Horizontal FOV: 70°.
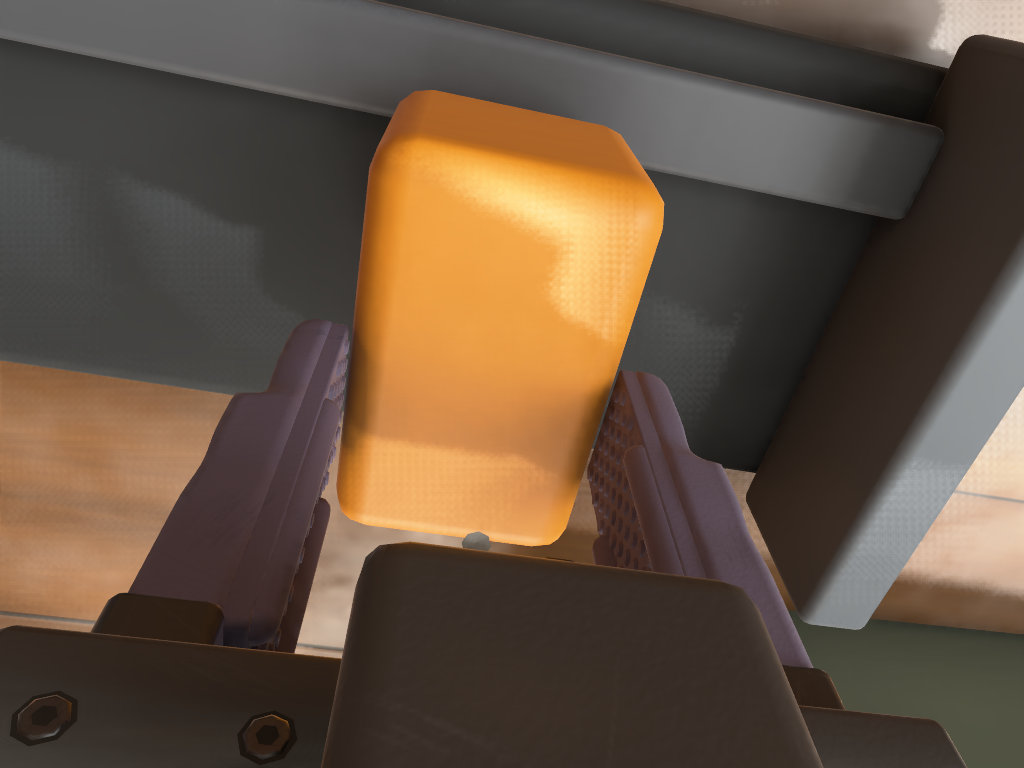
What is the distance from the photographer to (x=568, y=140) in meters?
0.146

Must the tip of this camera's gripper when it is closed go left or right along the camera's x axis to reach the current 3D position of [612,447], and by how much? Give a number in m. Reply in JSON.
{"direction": "right", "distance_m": 0.028}

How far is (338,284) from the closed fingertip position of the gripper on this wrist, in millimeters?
83

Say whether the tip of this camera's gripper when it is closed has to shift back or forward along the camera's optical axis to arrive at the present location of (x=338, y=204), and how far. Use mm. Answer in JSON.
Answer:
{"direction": "forward", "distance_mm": 49}

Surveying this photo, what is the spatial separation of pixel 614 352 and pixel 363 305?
0.050 m

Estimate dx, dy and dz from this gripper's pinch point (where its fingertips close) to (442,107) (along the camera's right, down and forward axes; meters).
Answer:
(-0.006, -0.060, -0.010)

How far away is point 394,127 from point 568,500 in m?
0.086

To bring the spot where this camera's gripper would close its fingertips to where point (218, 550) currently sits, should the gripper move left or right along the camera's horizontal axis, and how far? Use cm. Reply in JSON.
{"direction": "left", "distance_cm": 2.8}

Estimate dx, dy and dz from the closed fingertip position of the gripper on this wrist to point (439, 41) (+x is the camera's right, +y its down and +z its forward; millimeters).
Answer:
(-9, -85, 16)

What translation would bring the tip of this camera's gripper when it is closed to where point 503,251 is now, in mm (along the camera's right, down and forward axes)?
(6, -28, -26)

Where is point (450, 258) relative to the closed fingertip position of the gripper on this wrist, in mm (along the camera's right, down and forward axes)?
(-3, -26, -26)

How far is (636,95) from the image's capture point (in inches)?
7.14

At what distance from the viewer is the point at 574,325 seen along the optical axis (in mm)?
140

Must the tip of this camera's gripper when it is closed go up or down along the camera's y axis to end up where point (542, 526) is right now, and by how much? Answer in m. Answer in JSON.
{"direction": "down", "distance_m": 0.028}

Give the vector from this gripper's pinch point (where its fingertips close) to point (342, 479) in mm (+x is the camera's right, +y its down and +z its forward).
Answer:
(-30, 17, 4)

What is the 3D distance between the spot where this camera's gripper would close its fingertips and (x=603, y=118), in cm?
8.1

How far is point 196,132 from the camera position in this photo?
7.70 inches

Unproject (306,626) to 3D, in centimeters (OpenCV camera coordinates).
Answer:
(-9.4, 11.1, 33.7)

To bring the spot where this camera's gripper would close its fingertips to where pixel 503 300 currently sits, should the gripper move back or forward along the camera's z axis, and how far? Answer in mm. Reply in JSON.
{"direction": "back", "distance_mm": 21}

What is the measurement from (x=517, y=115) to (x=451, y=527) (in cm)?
9.1
